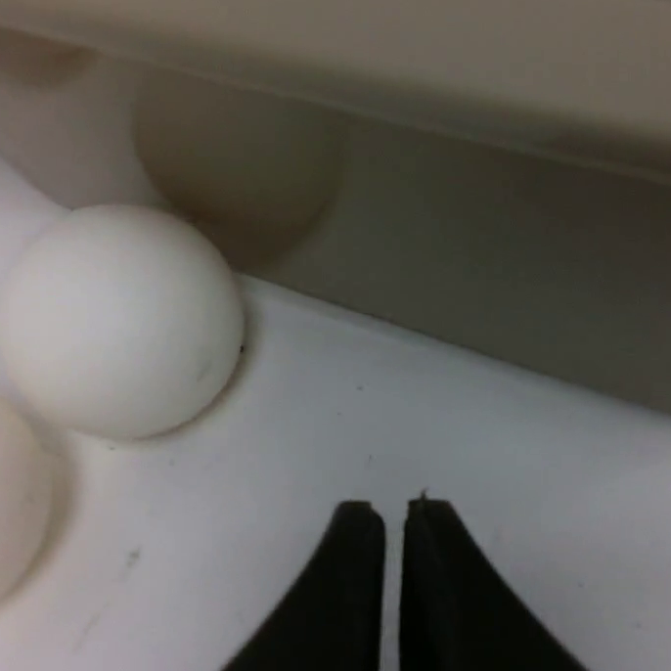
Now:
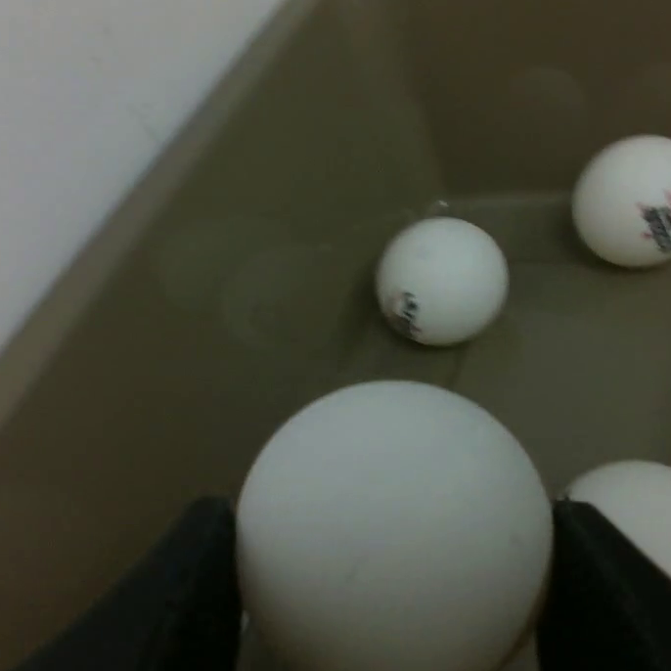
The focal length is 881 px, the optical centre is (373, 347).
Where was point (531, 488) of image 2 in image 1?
moved
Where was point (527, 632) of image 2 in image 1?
on the gripper
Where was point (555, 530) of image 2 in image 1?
on the gripper
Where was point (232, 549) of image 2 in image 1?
on the gripper
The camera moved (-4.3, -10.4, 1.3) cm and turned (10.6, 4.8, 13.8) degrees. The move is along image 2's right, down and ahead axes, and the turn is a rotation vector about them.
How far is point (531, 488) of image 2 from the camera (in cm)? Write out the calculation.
Match in image 1: it moved, so can't triangulate
Estimated depth ≈ 11.1 cm
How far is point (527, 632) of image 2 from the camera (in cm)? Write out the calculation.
Match in image 1: it moves with the camera, so can't triangulate
Estimated depth ≈ 10.5 cm
